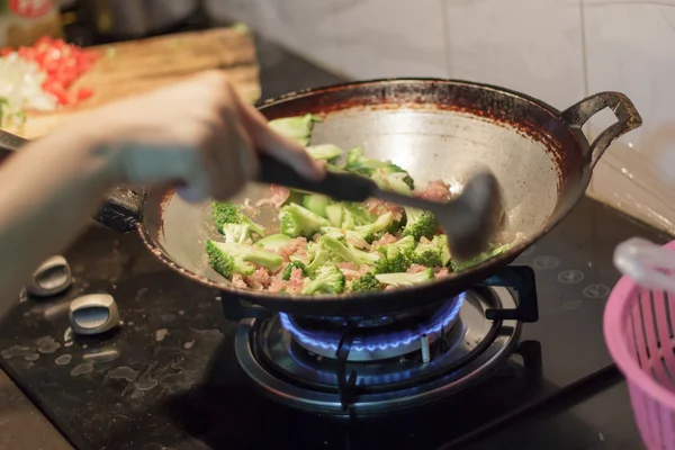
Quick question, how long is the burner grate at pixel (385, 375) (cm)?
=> 23.6 cm
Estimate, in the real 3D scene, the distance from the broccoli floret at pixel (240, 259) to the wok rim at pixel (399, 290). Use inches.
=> 8.1 in
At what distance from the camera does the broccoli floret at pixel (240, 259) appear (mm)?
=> 1096 mm
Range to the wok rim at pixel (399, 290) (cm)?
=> 93.5 cm
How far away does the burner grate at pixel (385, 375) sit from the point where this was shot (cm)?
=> 104.4 cm
